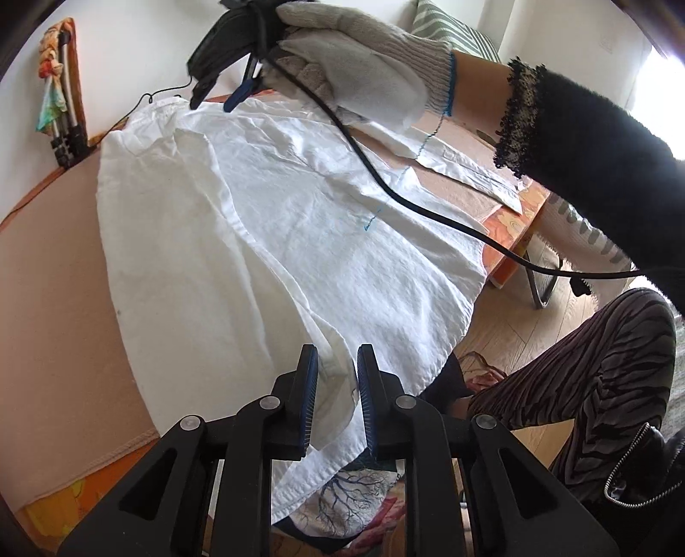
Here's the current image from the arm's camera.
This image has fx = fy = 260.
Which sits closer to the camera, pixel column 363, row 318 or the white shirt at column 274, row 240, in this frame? pixel column 363, row 318
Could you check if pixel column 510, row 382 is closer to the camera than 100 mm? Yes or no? No
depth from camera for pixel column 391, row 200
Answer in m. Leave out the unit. 0.249
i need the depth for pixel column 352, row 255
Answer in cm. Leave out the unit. 20.1
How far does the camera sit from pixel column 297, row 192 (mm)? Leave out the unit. 242
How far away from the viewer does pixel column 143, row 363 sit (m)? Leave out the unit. 0.126
